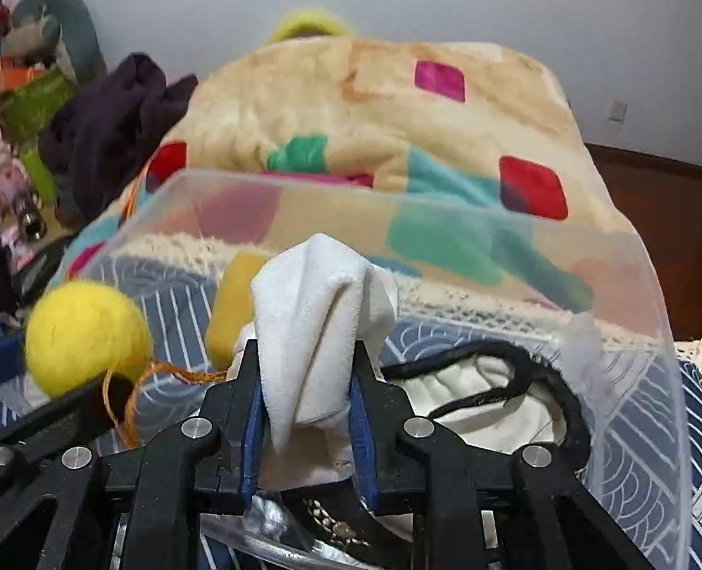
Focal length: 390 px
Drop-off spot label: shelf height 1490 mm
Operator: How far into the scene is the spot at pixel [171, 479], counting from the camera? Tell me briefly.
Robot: Somewhere near 6.2 centimeters.
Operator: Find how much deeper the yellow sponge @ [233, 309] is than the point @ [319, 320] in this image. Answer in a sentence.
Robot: The yellow sponge @ [233, 309] is 9.1 centimeters farther back.
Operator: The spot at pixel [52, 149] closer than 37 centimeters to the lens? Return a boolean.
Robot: false
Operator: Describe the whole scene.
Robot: A black gripper with blue inner pads is holding a bunched white cloth over a clear plastic bin. A yellow fuzzy ball, an orange cord and a black cord are also around the bin. Behind it is a cream blanket with colourful patches, with a pale wall in the background.
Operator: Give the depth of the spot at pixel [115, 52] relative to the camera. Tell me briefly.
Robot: About 122.8 centimeters from the camera.
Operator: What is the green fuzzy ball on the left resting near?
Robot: The fuzzy ball is yellow, near an orange cord.
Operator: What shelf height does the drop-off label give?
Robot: 1490 mm
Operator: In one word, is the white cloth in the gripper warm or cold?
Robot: Unknown
